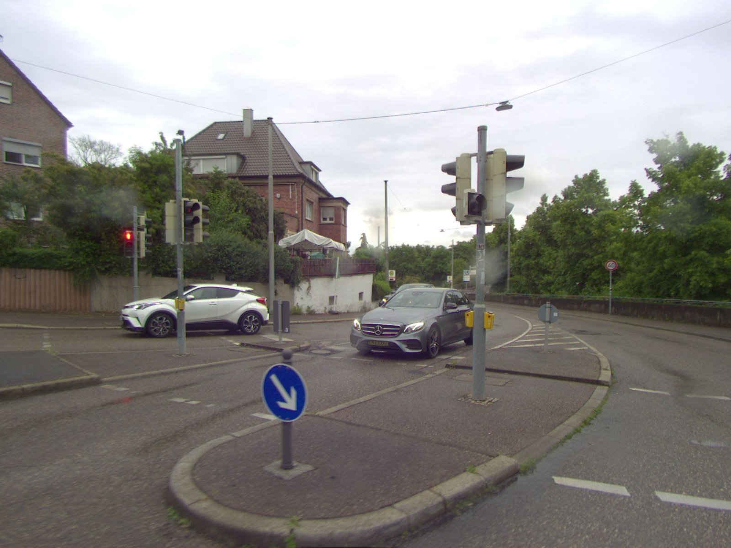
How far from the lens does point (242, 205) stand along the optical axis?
2394 cm

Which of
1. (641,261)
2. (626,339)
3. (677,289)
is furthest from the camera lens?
(641,261)

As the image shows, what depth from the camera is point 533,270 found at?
41653 mm

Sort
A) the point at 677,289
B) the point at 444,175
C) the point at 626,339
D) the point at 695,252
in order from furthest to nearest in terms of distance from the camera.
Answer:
the point at 677,289 → the point at 695,252 → the point at 626,339 → the point at 444,175

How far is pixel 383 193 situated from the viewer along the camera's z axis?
1345 inches

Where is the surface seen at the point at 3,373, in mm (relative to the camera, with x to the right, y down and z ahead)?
(-5903, 1557, 7086)

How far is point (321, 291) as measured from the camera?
24289 mm

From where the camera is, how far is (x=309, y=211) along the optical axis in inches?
1337

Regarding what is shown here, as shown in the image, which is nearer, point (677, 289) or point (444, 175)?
point (444, 175)

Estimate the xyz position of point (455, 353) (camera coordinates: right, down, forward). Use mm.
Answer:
(2014, 1735, 10247)

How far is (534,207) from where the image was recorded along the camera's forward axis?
4272 cm

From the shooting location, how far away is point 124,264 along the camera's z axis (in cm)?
1776

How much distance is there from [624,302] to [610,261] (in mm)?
2419

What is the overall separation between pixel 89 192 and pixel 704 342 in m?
20.8

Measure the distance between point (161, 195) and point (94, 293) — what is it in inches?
182

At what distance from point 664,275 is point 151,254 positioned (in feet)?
85.2

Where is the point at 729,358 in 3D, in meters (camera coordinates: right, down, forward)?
(7.82, 1.75, 10.02)

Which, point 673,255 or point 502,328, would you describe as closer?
point 502,328

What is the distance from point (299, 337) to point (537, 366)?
7.44 meters

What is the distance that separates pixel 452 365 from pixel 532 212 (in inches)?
1463

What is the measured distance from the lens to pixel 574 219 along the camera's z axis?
1298 inches

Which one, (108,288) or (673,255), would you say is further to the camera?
(673,255)

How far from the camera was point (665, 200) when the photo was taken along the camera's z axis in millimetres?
26235
